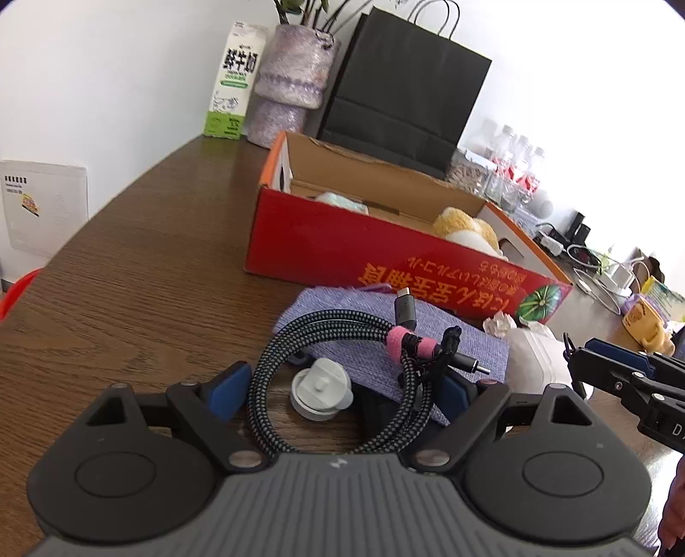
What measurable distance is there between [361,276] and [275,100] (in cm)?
41.5

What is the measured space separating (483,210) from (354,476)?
492 mm

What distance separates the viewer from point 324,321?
171 millimetres

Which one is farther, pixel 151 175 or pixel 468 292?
pixel 151 175

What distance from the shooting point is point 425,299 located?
267 mm

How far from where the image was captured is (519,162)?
0.657 m

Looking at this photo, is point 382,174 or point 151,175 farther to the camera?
point 382,174

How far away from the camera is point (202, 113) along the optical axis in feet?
1.885

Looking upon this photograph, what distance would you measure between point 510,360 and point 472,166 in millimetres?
506

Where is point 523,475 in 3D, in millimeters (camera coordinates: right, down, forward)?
(36, 37, 47)

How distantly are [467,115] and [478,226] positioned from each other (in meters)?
0.305

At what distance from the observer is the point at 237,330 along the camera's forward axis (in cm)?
19.1

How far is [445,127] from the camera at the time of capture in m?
0.536

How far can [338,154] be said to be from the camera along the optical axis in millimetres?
399

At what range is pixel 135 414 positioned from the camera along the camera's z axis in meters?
0.069

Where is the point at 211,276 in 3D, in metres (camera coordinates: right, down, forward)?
(-0.094, -0.008, 0.223)

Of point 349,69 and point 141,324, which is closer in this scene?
point 141,324

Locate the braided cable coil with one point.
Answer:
(410, 424)

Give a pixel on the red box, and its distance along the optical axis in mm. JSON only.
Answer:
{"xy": [385, 253], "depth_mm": 233}
